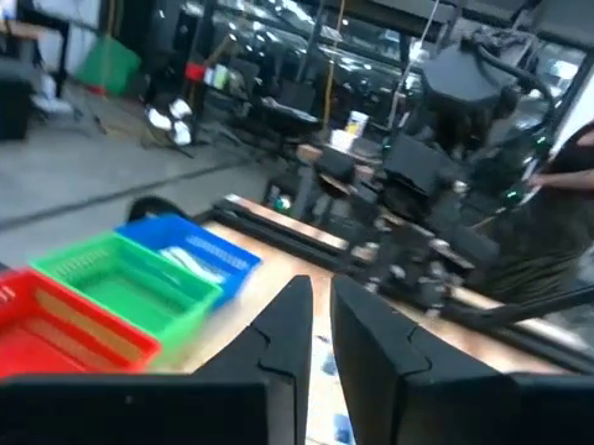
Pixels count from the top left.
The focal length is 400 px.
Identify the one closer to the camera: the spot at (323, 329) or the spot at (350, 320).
Going with the spot at (350, 320).
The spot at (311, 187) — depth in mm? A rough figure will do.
Depth: 2030 millimeters.
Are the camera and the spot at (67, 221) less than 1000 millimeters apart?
Nope
